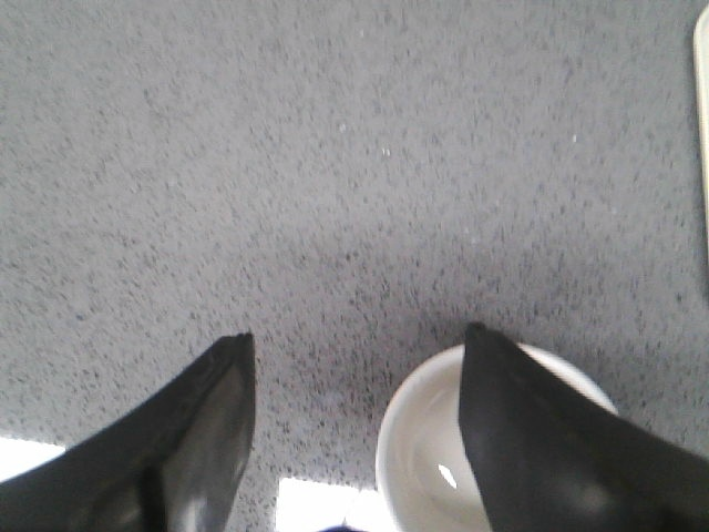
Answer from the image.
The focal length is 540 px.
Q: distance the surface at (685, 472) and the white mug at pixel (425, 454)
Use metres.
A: Measured point to point, the surface at (685, 472) and the white mug at pixel (425, 454) are 0.233 metres apart.
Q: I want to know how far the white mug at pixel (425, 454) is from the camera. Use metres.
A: From the viewpoint of this photo, the white mug at pixel (425, 454) is 0.284 metres away.
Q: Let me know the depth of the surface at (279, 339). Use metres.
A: The range from the camera to the surface at (279, 339) is 0.320 metres.
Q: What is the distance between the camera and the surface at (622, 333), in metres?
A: In this image, the depth of the surface at (622, 333) is roughly 0.293 metres.
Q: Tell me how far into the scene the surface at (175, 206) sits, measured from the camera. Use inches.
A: From the viewpoint of this photo, the surface at (175, 206) is 14.1 inches away.
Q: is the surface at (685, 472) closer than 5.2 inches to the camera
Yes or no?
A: Yes
